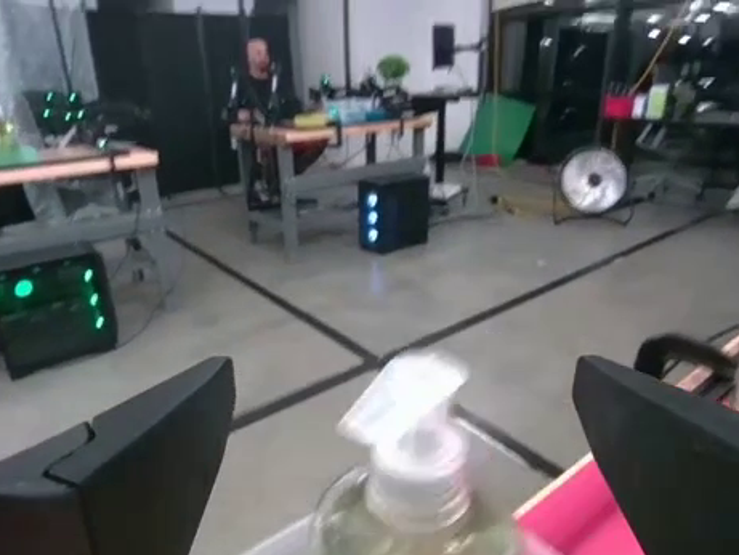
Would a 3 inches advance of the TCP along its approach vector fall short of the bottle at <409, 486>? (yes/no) No.
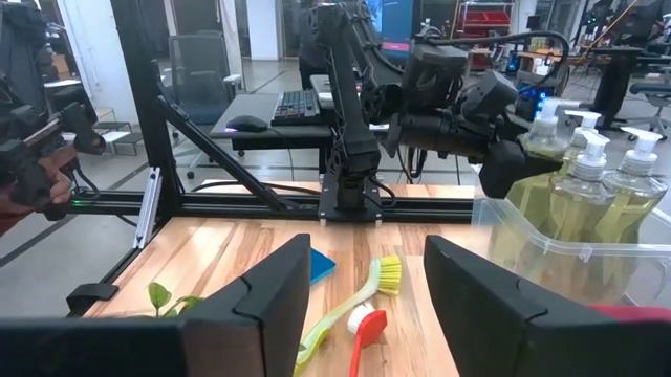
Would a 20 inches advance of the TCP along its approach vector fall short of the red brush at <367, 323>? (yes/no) No.
